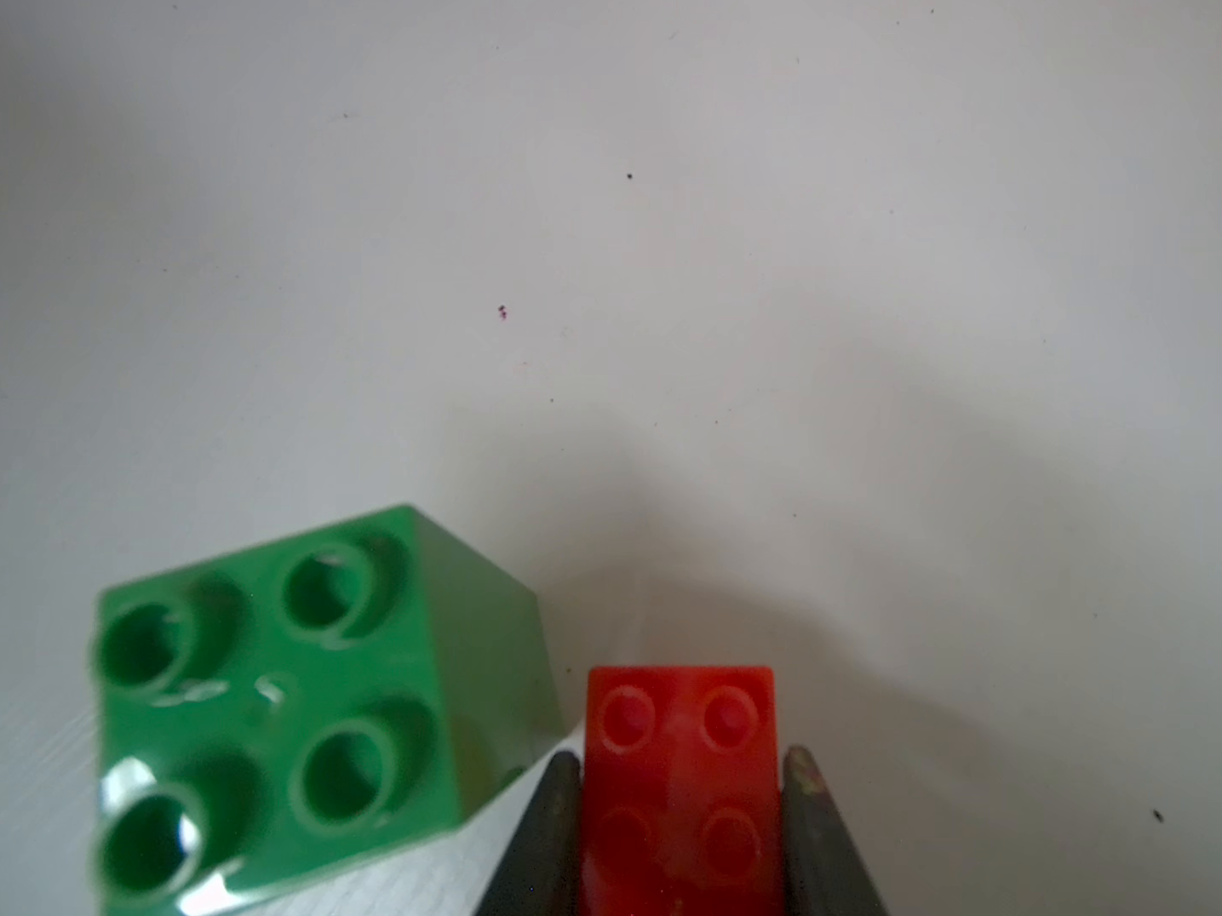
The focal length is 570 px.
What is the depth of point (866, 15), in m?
0.209
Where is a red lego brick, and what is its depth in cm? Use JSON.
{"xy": [682, 804], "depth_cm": 8.2}
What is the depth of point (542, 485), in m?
0.142
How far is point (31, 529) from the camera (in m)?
0.128
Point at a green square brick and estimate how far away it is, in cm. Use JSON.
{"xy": [324, 684], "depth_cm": 5.9}
